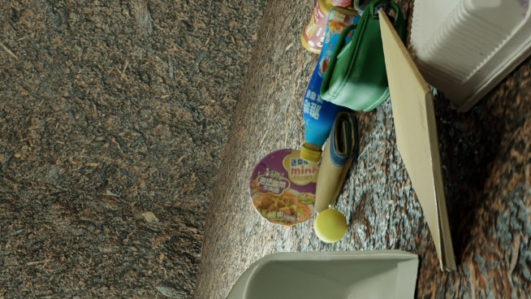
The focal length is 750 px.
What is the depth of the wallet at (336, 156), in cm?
99.8
